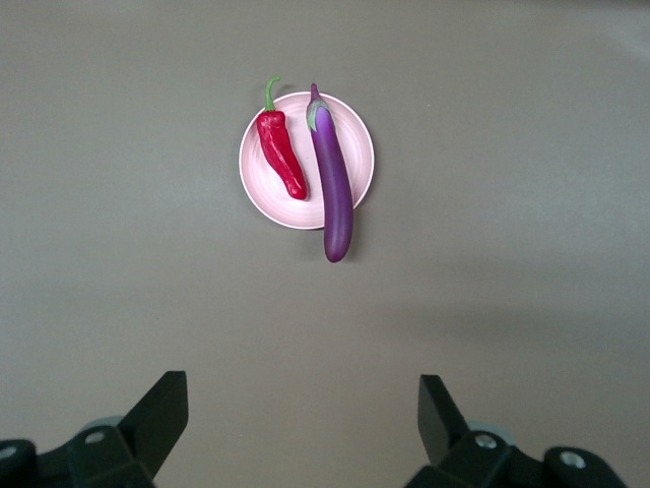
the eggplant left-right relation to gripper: right
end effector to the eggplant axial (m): 0.38
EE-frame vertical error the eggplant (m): up: 0.12
